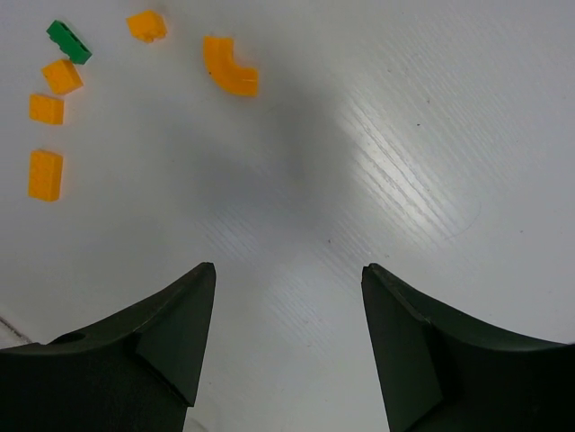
[request] If the aim is to nudge the curved orange plastic brick near [238, 80] so it ends up further from the tiny dark green brick near [60, 35], should the gripper contact the curved orange plastic brick near [238, 80] on its right or left side from the camera's perspective?
[reply] Left
[request] Starting your eye at the tiny dark green brick near [60, 35] in the image and moving it to the curved orange plastic brick near [238, 80], does your gaze move left or right?
[reply] Right
[request] For the small orange brick near [60, 74] to switch to the other side of the gripper, must it move left or right in the camera's view?
[reply] Right
